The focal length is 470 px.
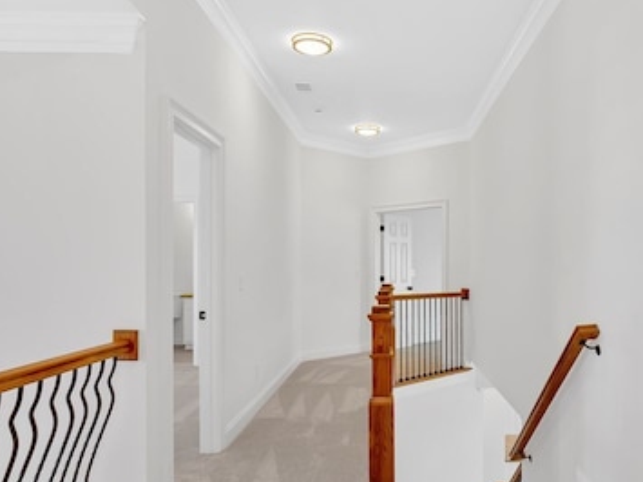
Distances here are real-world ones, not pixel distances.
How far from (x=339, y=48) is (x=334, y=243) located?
3.08 metres

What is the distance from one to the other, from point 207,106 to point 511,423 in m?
6.93

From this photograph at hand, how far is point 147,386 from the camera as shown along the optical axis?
2548 millimetres

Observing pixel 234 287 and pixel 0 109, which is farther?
pixel 234 287

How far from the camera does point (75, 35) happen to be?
2.70 meters

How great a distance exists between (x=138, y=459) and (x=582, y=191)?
9.02 feet

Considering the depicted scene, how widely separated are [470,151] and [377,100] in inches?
58.9

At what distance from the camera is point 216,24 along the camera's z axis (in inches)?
141

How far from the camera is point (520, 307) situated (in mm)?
3761

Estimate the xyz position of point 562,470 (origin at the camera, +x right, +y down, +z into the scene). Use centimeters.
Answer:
(153, 146, 266)

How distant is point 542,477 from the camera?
3109mm

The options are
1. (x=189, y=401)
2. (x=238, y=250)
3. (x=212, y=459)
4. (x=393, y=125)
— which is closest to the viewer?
(x=212, y=459)

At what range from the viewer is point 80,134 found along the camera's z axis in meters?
2.68

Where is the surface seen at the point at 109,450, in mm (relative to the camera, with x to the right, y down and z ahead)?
(-1030, 1066, 2543)

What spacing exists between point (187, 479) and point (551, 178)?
3060mm

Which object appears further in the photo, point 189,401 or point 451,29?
point 189,401

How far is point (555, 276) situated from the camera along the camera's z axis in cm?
293

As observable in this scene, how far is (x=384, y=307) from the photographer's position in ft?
8.44

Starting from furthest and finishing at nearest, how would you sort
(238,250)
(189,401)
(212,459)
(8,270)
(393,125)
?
(393,125), (189,401), (238,250), (212,459), (8,270)

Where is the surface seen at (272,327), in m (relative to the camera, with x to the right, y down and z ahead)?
(-0.45, 0.91, 5.00)

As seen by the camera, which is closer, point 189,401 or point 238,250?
point 238,250

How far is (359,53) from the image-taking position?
13.5 feet

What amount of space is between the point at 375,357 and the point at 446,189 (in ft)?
13.5
